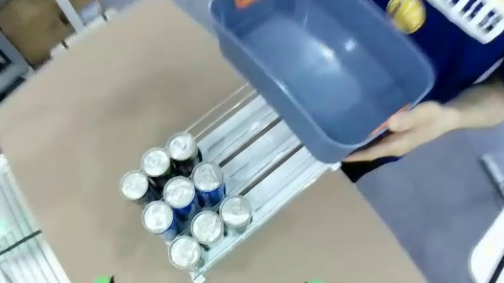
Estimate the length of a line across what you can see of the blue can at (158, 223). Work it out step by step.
Real span ~ 4.8 cm
Edges: (151, 231), (172, 210)
Span in the image = sqrt((172 - 151)**2 + (231 - 210)**2) = 30 px
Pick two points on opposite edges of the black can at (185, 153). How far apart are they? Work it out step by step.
Real span ~ 5.0 cm
Edges: (172, 160), (198, 147)
Span in the image = sqrt((198 - 172)**2 + (160 - 147)**2) = 29 px
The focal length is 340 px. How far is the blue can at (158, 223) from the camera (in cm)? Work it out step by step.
Distance = focal length * real span / span in the image = 340 * 4.8 / 30 = 54.4 cm
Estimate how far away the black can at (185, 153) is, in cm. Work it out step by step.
Distance = focal length * real span / span in the image = 340 * 5.0 / 29 = 58.6 cm
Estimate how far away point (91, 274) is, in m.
0.686
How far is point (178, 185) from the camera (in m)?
0.561
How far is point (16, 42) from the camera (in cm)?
168.3
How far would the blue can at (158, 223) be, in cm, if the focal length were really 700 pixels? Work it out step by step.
Distance = focal length * real span / span in the image = 700 * 4.8 / 30 = 112.0 cm
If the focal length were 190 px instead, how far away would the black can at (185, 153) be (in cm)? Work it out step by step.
Distance = focal length * real span / span in the image = 190 * 5.0 / 29 = 32.8 cm
